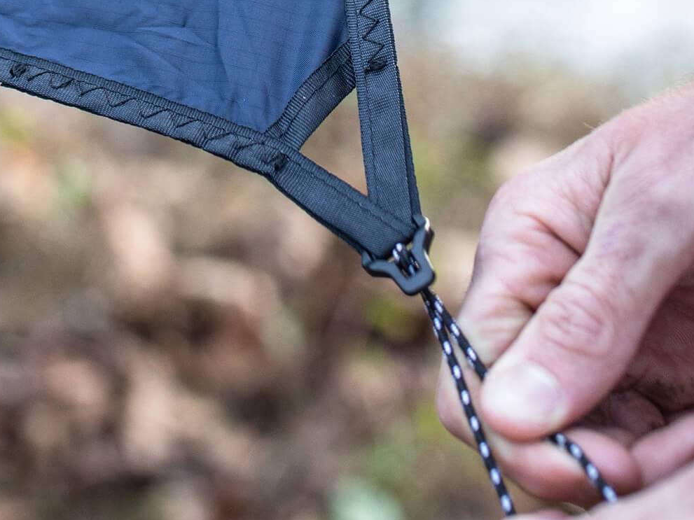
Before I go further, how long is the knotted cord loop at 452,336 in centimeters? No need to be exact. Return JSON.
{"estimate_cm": 10}
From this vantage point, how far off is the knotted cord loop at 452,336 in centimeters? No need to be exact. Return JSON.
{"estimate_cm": 51}
